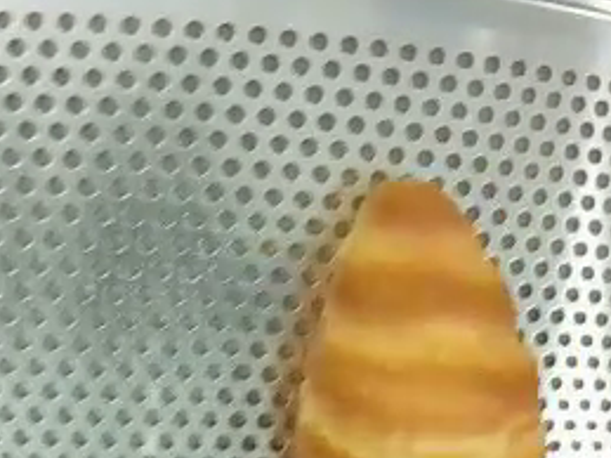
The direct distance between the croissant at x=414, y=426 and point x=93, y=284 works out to 92 millimeters.
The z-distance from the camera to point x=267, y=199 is 230 millimeters.
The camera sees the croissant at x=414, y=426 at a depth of 197 millimeters.
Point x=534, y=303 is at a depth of 248 millimeters.
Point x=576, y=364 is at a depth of 254 millimeters.
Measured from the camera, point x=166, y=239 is 224 millimeters away.
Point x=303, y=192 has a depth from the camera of 232 millimeters.
